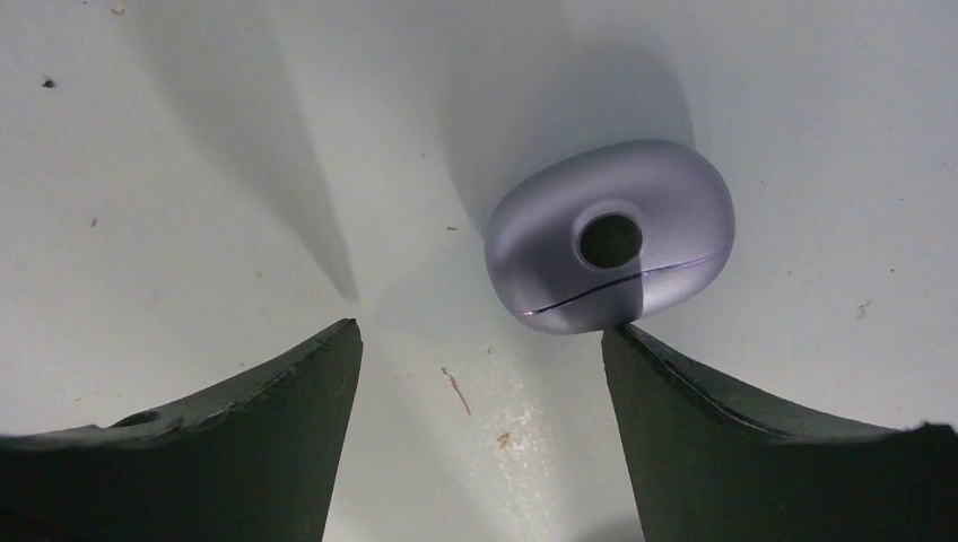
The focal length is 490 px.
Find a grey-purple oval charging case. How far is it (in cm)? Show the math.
Pixel: (610, 234)
Opposite edges: (490, 276), (729, 196)
Size in the image = sqrt((729 - 490)^2 + (276 - 196)^2) = 252 px
Actual size: about 6.1 cm
Depth = focal length * actual size / size in the image = 490 * 6.1 / 252 = 11.9 cm
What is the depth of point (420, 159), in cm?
13.0
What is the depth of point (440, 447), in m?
0.19
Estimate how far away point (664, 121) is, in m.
0.13
